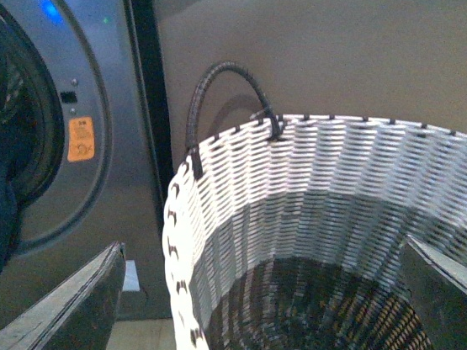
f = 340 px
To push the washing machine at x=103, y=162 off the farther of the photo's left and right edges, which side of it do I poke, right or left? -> left
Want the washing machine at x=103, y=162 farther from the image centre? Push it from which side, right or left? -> right
